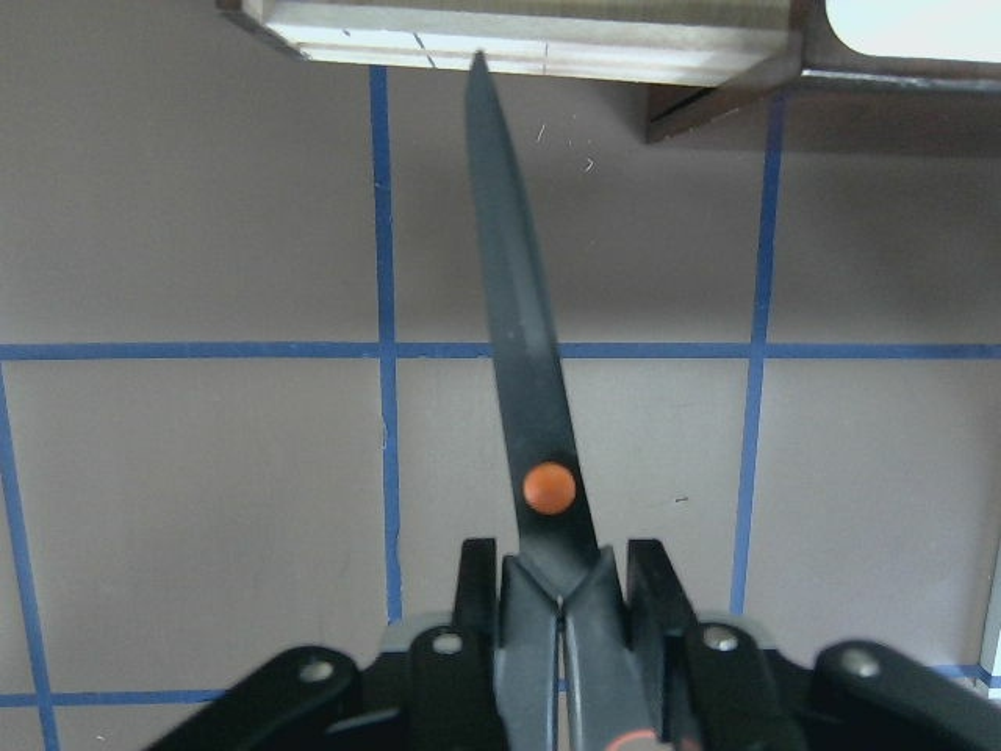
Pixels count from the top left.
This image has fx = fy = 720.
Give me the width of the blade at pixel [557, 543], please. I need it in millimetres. Around 13 mm.
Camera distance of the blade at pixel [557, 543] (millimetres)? Around 139 mm.
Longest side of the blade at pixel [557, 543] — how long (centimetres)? Around 11 cm.
